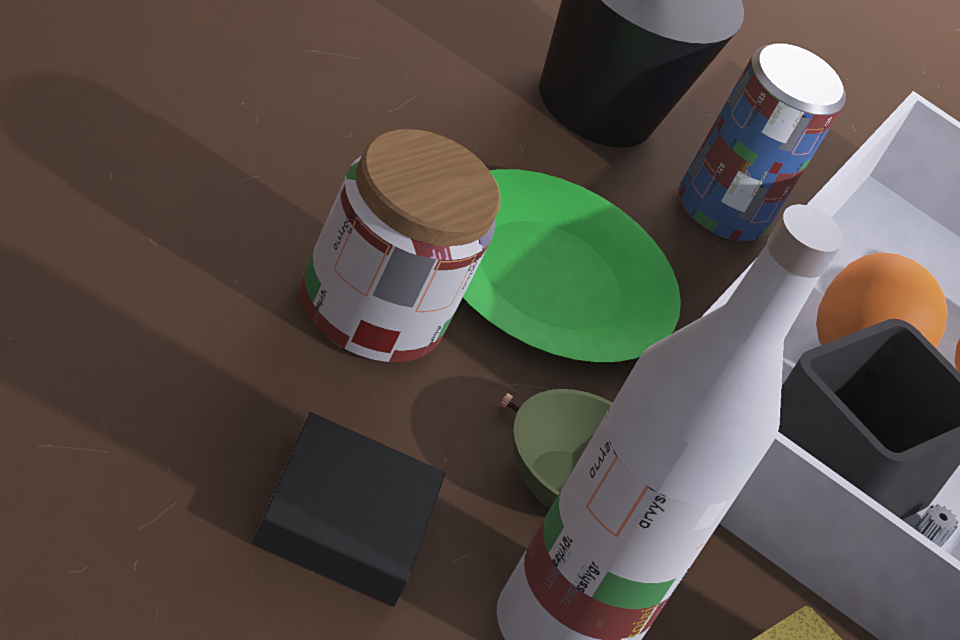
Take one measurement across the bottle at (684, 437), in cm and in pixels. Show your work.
Physical span ≈ 7.4 cm
Edges: (616, 397), (749, 476)
Apparent span = √((749 - 616)² + (476 - 397)²) = 155 px
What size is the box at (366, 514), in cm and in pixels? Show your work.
Physical span ≈ 8.0 cm
Edges: (281, 477), (421, 539)
Apparent span = √((421 - 281)² + (539 - 477)²) = 153 px
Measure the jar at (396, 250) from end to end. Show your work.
Physical span ≈ 13.3 cm
Edges: (347, 350), (452, 140)
Apparent span = √((452 - 347)² + (350 - 140)²) = 235 px
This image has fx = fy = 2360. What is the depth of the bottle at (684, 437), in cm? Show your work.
Distance = focal length × physical span / apparent span = 2360 × 7.4 / 155 = 112.7 cm
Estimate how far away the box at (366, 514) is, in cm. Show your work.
Distance = focal length × physical span / apparent span = 2360 × 8.0 / 153 = 123.4 cm
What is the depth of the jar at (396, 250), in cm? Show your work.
Distance = focal length × physical span / apparent span = 2360 × 13.3 / 235 = 133.6 cm
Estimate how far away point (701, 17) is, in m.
1.526
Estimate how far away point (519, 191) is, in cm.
149.0
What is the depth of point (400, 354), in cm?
134.2
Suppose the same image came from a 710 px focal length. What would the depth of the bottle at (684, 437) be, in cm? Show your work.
Distance = focal length × physical span / apparent span = 710 × 7.4 / 155 = 33.9 cm
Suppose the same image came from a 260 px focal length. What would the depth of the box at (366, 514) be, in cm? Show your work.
Distance = focal length × physical span / apparent span = 260 × 8.0 / 153 = 13.6 cm
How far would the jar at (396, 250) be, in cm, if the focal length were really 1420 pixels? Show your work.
Distance = focal length × physical span / apparent span = 1420 × 13.3 / 235 = 80.4 cm
